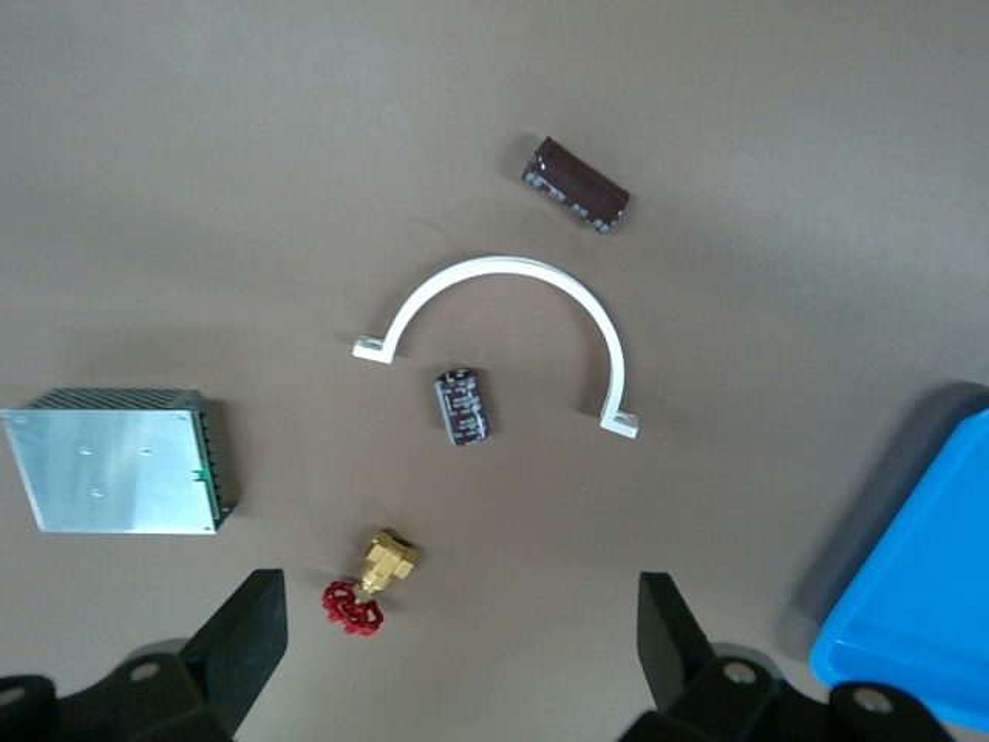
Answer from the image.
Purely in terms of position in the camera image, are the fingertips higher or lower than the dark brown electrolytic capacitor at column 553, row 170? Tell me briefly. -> The fingertips are lower in the camera image.
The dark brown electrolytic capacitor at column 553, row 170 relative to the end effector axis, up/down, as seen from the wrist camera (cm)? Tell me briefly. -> Jog 16.6 centimetres up.
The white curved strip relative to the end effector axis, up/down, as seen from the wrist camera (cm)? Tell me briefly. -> Jog 6.1 centimetres up.
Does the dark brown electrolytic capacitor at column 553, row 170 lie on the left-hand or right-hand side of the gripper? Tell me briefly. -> Confirmed: right.
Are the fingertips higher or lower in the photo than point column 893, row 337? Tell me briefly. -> The fingertips are lower in the photo.
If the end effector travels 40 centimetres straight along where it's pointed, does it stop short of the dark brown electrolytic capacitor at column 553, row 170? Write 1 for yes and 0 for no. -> 0
